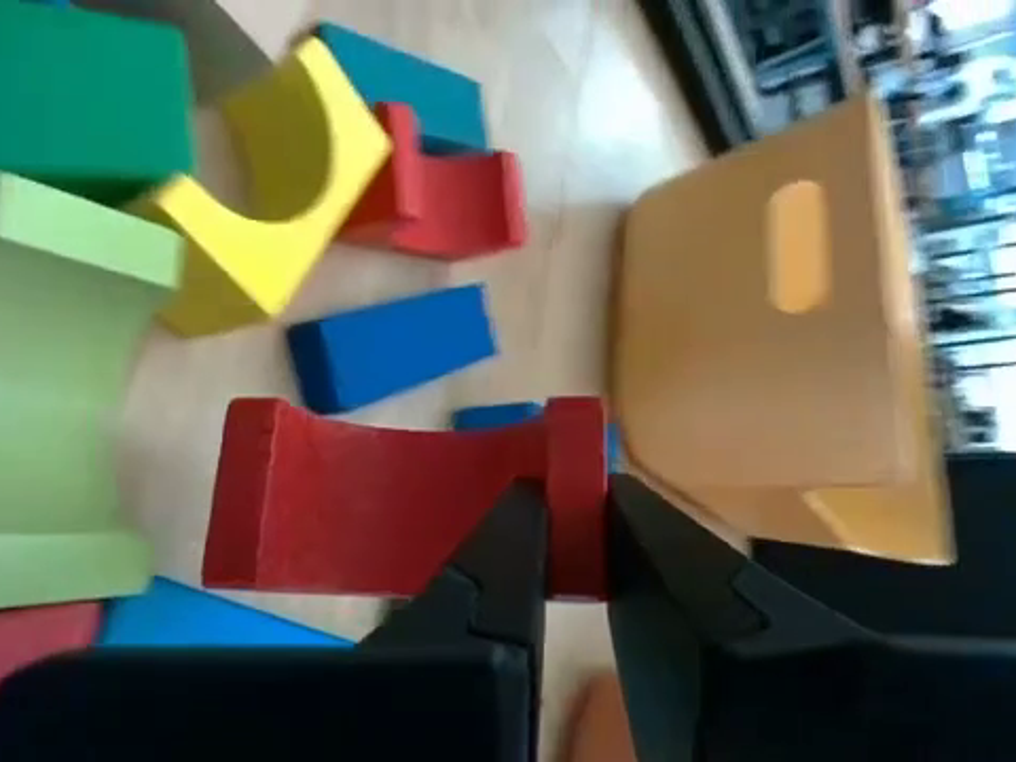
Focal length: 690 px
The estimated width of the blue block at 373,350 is 2.3 cm.
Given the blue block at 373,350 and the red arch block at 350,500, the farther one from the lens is the blue block.
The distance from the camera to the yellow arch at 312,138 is 15.2 cm.
